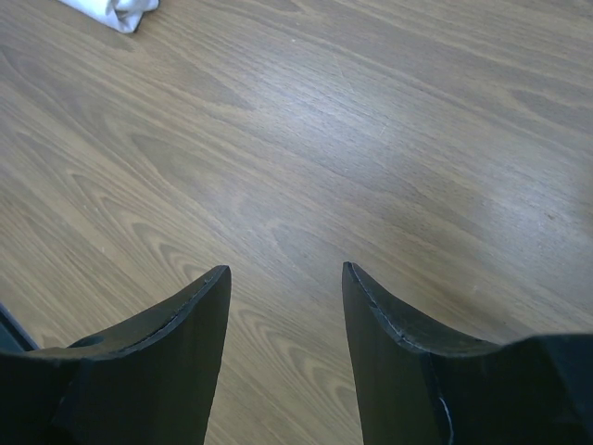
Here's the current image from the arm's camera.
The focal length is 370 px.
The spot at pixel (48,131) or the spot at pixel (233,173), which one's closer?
the spot at pixel (233,173)

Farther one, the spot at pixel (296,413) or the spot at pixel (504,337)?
the spot at pixel (296,413)

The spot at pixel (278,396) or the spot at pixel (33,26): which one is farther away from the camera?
the spot at pixel (33,26)

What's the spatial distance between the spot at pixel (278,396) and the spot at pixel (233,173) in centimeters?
16.6 centimetres

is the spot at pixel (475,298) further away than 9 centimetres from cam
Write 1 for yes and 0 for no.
1

